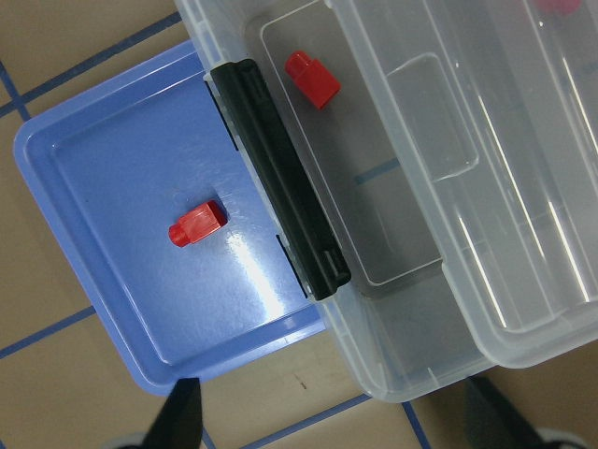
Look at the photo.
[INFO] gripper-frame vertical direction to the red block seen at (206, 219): Up.
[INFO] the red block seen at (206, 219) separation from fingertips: 32.4cm.
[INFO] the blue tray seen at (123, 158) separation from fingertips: 39.9cm.
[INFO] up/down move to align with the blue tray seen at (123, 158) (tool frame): Up by 9.8cm.
